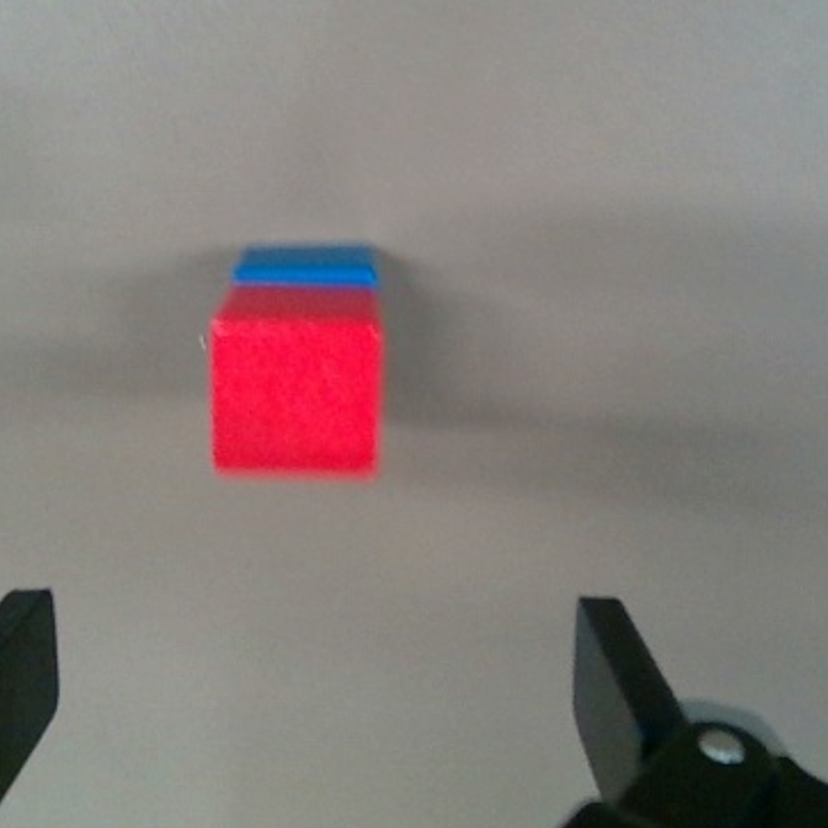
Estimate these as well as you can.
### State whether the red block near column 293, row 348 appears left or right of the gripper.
Left

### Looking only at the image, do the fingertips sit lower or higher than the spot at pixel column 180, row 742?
Higher

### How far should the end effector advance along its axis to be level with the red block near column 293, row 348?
9.8 cm

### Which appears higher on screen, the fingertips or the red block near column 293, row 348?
The red block near column 293, row 348

